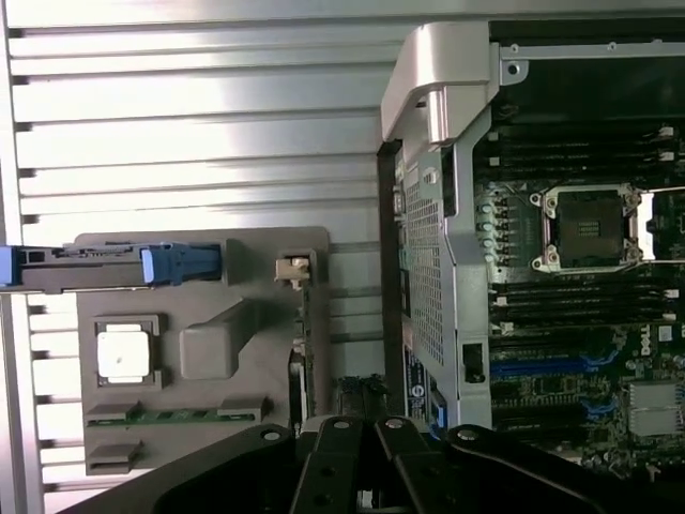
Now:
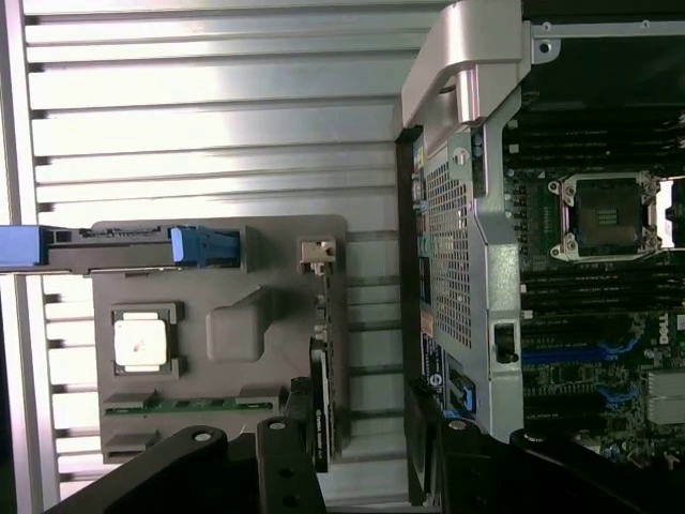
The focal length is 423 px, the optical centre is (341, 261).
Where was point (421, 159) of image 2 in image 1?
[401, 171]
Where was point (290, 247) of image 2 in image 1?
[272, 260]
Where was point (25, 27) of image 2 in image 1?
[8, 40]
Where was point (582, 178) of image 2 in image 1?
[564, 190]
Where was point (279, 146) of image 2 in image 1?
[262, 158]
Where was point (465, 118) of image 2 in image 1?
[434, 138]
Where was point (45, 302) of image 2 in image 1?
[30, 313]
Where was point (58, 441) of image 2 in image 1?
[42, 452]
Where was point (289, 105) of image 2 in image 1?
[272, 117]
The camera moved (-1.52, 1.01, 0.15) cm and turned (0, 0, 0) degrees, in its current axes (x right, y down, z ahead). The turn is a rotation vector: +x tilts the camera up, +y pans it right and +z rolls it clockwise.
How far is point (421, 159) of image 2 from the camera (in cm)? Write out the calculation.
Same point in image 1: (401, 171)
Lens distortion: small
Without the rotation = (401, 171) rotated by (0, 0, 0) degrees = (401, 171)
Disparity in x = 401 - 421 = -20 px
Pixels from centre = 401 - 341 = 60 px
Depth = (focal length * move right - pixels from centre * move ahead) / disparity = (423 * (-1.52) - 60 * 0.15) / (-20) = (-642.96 - 9) / (-20) = -651.96 / (-20) = 32.6 cm
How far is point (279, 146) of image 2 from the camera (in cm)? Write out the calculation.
Same point in image 1: (262, 158)
Lens distortion: small
Without the rotation = (262, 158) rotated by (0, 0, 0) degrees = (262, 158)
Disparity in x = 262 - 279 = -17 px
Pixels from centre = 262 - 341 = -79 px
Depth = (focal length * move right - pixels from centre * move ahead) / disparity = (423 * (-1.52) - (-79) * 0.15) / (-17) = (-642.96 - (-11.85)) / (-17) = -631.11 / (-17) = 37.1 cm
